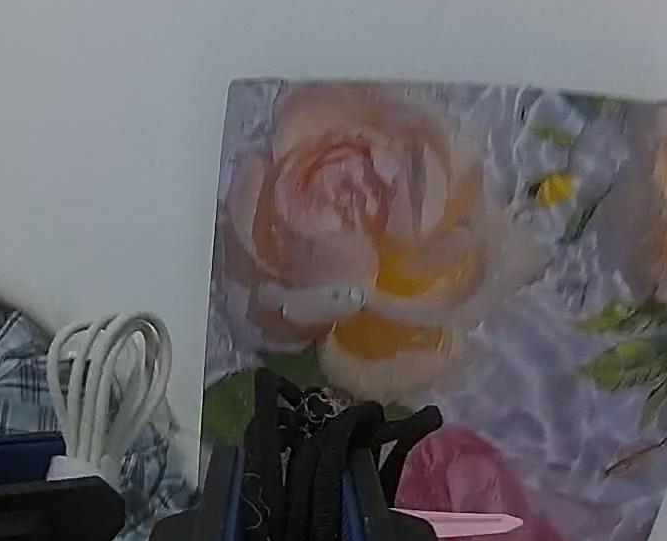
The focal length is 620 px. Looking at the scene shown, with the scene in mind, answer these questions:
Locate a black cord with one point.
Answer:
(322,487)

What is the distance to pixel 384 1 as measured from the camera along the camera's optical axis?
320 millimetres

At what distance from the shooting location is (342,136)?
33.3 cm

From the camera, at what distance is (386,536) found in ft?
0.296

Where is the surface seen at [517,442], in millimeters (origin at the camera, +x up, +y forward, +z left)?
(-85, 291, -94)

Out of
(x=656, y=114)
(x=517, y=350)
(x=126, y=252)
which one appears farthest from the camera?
(x=126, y=252)

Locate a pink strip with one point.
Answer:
(458, 522)

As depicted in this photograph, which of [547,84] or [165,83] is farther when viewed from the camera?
[165,83]

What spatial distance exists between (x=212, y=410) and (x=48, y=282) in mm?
255

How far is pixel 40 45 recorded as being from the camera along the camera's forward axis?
1.524ft

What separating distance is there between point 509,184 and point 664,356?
4.30 inches

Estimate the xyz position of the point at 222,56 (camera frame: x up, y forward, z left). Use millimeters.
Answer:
(141, 380, 70)

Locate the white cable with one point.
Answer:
(110, 378)

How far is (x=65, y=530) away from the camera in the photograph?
121 mm

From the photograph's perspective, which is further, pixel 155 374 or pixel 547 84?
pixel 547 84

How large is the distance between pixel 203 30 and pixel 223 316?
0.191 meters

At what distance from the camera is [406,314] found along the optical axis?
1.051 ft

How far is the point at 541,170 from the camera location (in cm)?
27.7

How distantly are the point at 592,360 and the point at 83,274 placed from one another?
423mm

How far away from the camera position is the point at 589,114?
0.262 m
